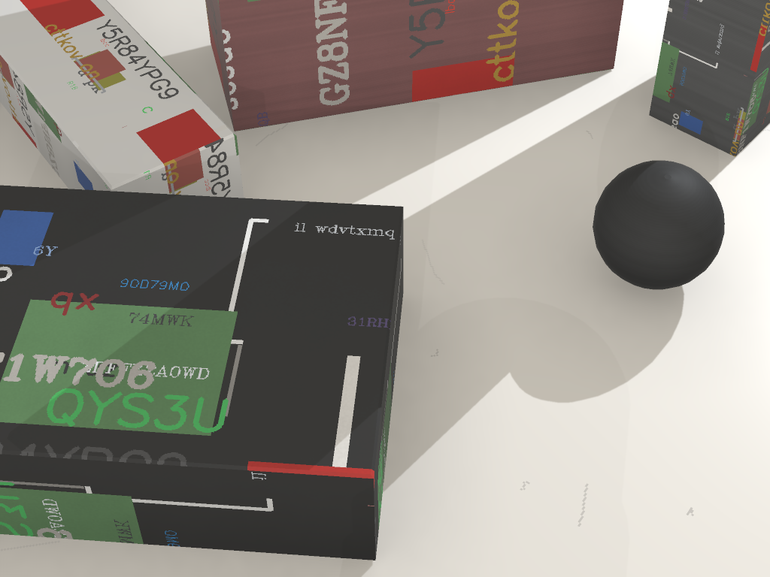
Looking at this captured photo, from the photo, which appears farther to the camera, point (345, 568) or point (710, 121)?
point (710, 121)

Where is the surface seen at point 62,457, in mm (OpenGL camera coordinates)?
(-86, -45, -348)

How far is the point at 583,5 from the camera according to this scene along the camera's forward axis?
50.0 centimetres

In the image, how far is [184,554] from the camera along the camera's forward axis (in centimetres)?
37.5

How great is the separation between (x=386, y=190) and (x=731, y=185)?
12.6cm

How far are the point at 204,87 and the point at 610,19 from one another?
162mm

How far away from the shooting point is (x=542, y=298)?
1.451ft

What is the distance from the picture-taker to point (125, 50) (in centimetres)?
47.9

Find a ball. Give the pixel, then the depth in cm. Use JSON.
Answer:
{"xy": [659, 225], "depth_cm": 41.4}

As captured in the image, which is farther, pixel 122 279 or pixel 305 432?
pixel 122 279

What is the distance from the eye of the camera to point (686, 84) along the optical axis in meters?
0.485

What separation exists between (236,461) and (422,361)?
0.096 m

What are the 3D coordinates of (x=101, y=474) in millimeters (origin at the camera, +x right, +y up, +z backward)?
(-76, -50, -352)

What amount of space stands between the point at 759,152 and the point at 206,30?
0.752 feet

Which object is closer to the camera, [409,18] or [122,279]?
[122,279]

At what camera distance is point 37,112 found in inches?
18.49

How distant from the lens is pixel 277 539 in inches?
14.51

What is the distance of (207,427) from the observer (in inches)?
13.93
